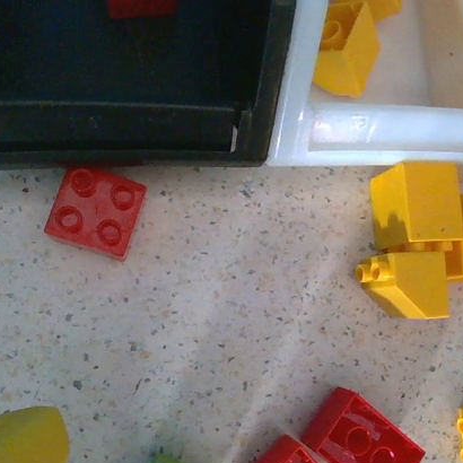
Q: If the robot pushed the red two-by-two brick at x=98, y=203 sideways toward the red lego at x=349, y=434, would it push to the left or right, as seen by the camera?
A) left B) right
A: B
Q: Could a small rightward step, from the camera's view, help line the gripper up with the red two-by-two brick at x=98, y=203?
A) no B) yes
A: A
